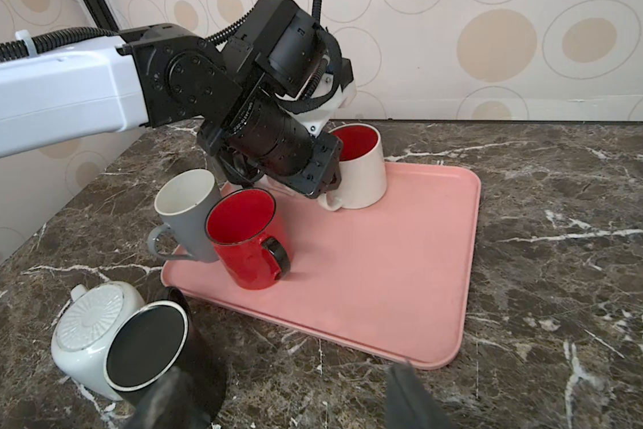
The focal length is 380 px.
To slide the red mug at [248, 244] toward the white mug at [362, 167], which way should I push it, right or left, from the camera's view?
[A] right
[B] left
[A]
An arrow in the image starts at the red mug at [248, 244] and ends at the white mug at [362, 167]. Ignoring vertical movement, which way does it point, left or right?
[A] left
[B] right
[B]
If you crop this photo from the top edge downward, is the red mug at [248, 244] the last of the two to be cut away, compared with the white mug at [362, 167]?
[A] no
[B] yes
[B]
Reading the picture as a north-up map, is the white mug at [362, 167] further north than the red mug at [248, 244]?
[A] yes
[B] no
[A]
